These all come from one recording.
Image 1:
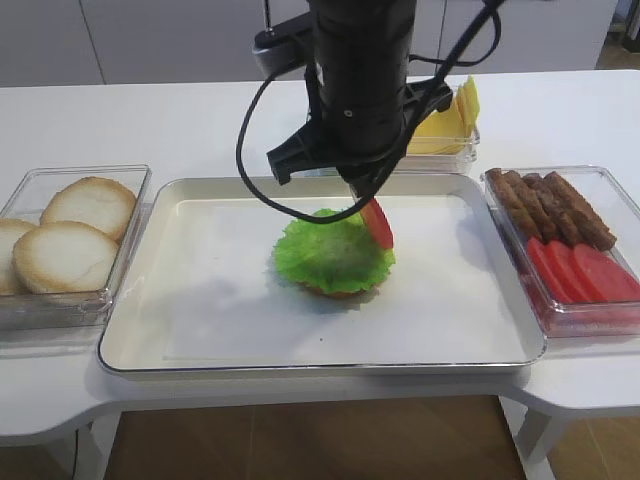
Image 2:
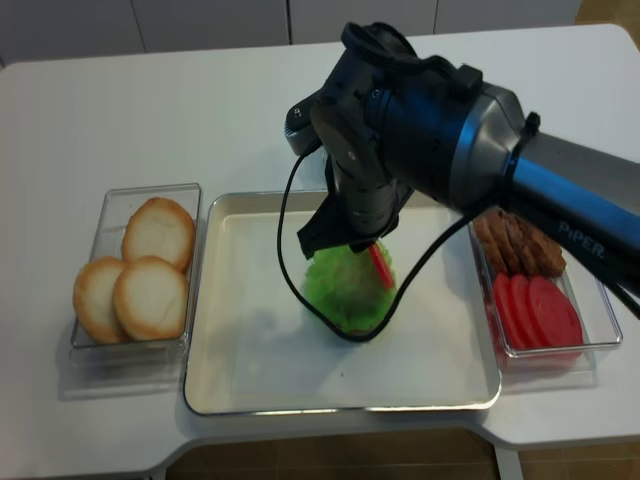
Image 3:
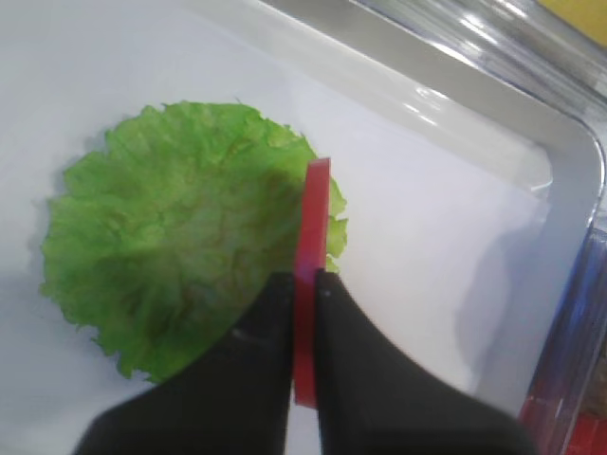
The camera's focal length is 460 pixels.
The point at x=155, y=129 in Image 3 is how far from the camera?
Looks like 7.1 inches.

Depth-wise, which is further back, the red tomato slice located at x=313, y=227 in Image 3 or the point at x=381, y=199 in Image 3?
The point at x=381, y=199 in Image 3, I'd say.

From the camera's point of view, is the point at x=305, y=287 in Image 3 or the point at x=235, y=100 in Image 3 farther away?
That's the point at x=235, y=100 in Image 3.

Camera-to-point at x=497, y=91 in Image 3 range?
Close to 8.7 inches.

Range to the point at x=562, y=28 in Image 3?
7.6 inches from the camera.

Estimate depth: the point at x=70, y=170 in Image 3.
7.1 inches.

